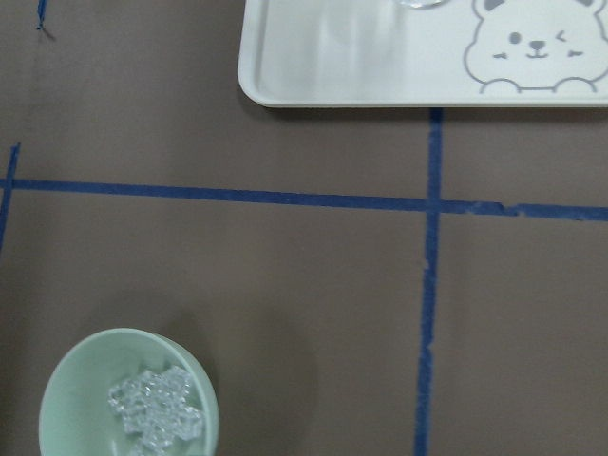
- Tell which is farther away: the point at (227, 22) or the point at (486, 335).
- The point at (227, 22) sits farther back.
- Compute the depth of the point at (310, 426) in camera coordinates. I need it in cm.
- Its depth is about 32.8 cm.
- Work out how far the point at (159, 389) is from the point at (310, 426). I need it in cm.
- About 12.3 cm.
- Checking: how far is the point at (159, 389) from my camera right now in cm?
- Roughly 34.9 cm from the viewpoint.
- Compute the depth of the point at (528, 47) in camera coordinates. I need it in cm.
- The point at (528, 47) sits about 33.0 cm away.
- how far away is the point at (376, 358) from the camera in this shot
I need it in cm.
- The camera is 32.4 cm from the point at (376, 358).
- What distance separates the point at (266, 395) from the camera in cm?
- Close to 33.9 cm.
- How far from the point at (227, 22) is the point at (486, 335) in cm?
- Best guess: 34.0 cm.
